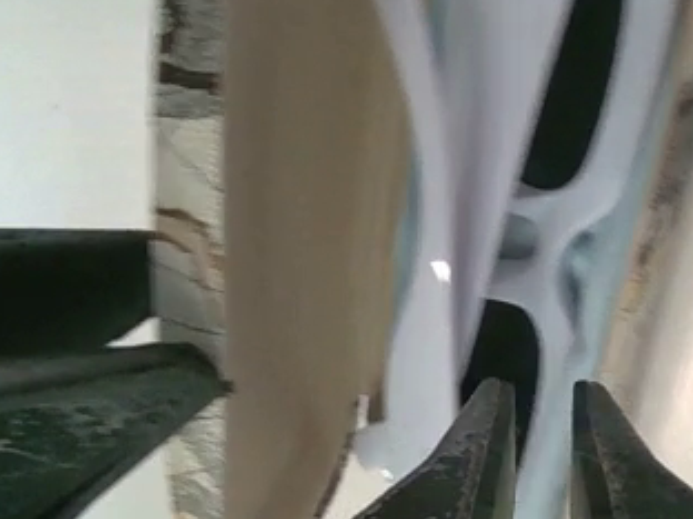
Checking: how far is the spot at pixel <234, 433> from my camera right now (cm)? Answer in a sentence.
Answer: From where the picture was taken, the spot at pixel <234, 433> is about 17 centimeters away.
The spot at pixel <49, 362> is how far from the camera (cm)? Answer in a sentence.
Answer: The distance from the camera to the spot at pixel <49, 362> is 15 centimeters.
Estimate the extra distance from the camera to the spot at pixel <129, 36> compared with the spot at pixel <318, 251>. I need it in cm. Answer in a sentence.
Answer: Depth-wise, the spot at pixel <129, 36> exceeds the spot at pixel <318, 251> by 13 centimeters.
